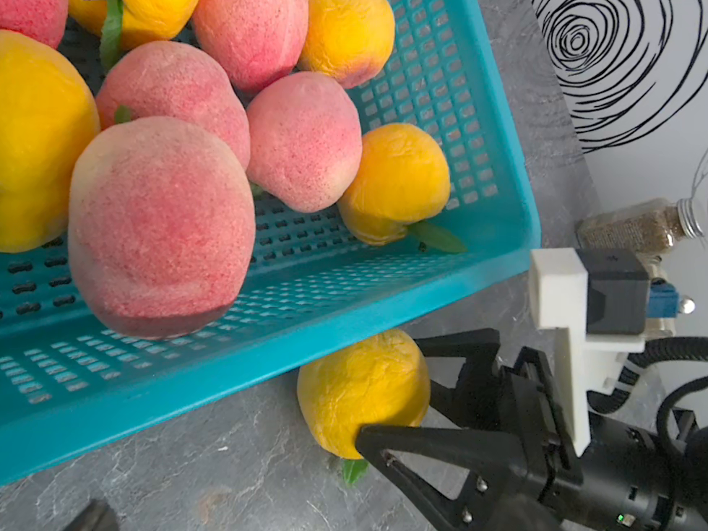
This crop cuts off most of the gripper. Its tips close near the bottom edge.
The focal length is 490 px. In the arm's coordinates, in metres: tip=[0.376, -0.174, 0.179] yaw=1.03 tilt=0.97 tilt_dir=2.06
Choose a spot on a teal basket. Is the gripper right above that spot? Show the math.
Teal basket: pixel (20, 380)
Spot straight below the gripper: (83, 460)
Error right in the image ≈ -0.040 m
Error up in the image ≈ 0.030 m
Image right, in the arm's axes = (cos(yaw), sin(yaw)) = (cos(1.03), sin(1.03)) = (0.515, 0.857)
Image up, in the arm's axes = (-sin(yaw), cos(yaw)) = (-0.857, 0.515)
Move = error right × image right + error up × image up = -0.040 × (0.515, 0.857) + 0.030 × (-0.857, 0.515) = (-0.046, -0.019) m
New position = tip + move = (0.376, -0.174) + (-0.046, -0.019) = (0.330, -0.193) m
Distance to move = √((-0.046)² + (-0.019)²) = 0.050 m
Lined up (within 0.02 m)? 0.050 ≥ 0.02, so no
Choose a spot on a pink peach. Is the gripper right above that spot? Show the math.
Pink peach: pixel (305, 118)
Spot straight below the gripper: (83, 460)
Error right in the image ≈ 0.072 m
Error up in the image ≈ 0.160 m
Image right, in the arm's axes = (cos(yaw), sin(yaw)) = (cos(1.03), sin(1.03)) = (0.515, 0.857)
Image up, in the arm's axes = (-sin(yaw), cos(yaw)) = (-0.857, 0.515)
Move = error right × image right + error up × image up = 0.072 × (0.515, 0.857) + 0.160 × (-0.857, 0.515) = (-0.100, 0.144) m
New position = tip + move = (0.376, -0.174) + (-0.100, 0.144) = (0.276, -0.030) m
Distance to move = √((-0.100)² + 0.144²) = 0.175 m
Lined up (within 0.02 m)? 0.175 ≥ 0.02, so no
